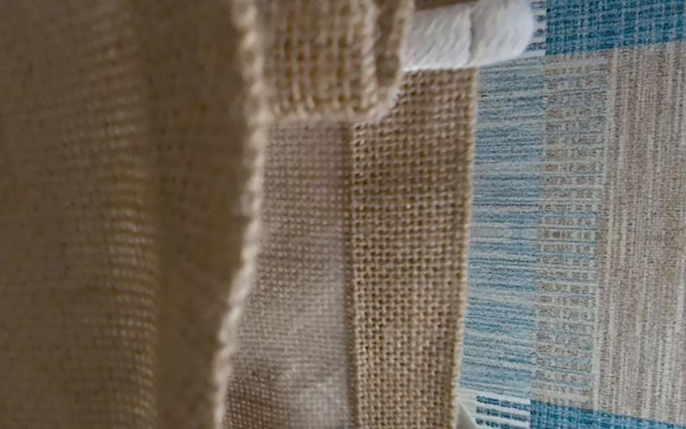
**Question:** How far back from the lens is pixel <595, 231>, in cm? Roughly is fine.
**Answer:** 80 cm

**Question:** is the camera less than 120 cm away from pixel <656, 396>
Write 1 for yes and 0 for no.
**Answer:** 1

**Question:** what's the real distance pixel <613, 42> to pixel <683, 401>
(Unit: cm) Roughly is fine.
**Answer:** 39 cm

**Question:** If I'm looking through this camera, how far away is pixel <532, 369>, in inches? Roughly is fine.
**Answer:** 33 in

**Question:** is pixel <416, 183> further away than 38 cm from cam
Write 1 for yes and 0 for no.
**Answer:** 0

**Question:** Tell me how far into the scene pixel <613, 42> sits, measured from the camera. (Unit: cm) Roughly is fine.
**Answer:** 77 cm

